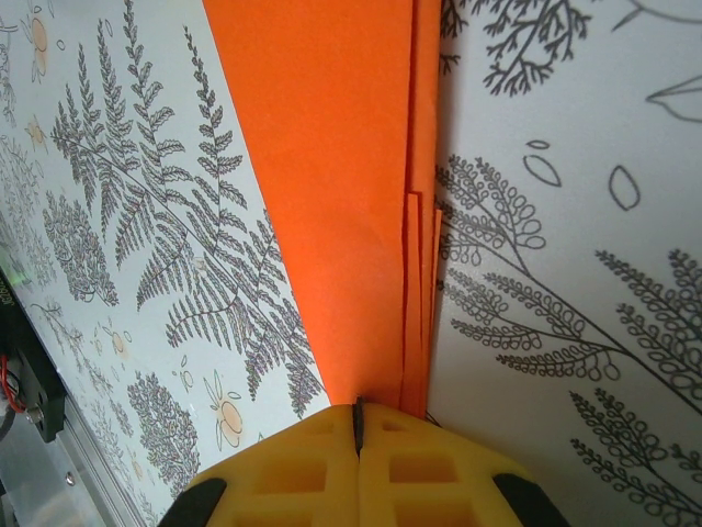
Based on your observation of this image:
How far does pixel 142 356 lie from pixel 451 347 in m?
0.141

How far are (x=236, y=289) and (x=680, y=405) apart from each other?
0.314 ft

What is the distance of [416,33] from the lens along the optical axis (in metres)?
0.063

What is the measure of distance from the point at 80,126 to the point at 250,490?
0.493ft

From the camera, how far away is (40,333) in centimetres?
27.2

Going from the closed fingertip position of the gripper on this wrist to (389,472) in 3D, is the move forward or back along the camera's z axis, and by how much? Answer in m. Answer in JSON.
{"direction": "back", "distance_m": 0.027}

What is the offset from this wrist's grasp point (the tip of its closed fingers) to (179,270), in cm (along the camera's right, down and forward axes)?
(-5.5, -3.3, 3.9)

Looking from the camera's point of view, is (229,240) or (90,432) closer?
(229,240)

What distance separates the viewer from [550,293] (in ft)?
0.205

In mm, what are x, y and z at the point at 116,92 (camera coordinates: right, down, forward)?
(-73, -52, 130)

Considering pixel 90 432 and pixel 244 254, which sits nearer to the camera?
pixel 244 254

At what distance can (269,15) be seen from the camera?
3.06 inches

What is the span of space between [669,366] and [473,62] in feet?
0.161

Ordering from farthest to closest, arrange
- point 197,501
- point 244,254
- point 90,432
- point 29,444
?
1. point 29,444
2. point 90,432
3. point 244,254
4. point 197,501

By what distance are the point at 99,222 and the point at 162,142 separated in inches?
2.57

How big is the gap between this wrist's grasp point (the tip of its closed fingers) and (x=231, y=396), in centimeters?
5.4

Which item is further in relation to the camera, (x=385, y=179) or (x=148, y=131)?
(x=148, y=131)

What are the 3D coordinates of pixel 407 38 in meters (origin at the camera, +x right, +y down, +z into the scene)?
(0.008, -0.034, 0.064)

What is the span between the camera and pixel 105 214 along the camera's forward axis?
158 mm

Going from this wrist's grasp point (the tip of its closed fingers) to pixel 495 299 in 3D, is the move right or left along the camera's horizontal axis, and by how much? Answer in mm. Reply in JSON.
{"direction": "right", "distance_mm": 21}

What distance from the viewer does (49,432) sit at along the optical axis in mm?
289

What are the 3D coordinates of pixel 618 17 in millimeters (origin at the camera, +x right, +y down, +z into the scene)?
(31, -29, 50)

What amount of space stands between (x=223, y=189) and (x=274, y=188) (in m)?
0.024

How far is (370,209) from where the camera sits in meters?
0.076

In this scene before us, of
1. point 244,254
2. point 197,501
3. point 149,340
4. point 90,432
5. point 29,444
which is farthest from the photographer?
point 29,444

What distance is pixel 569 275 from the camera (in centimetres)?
6.0

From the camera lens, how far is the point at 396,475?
0.070 m
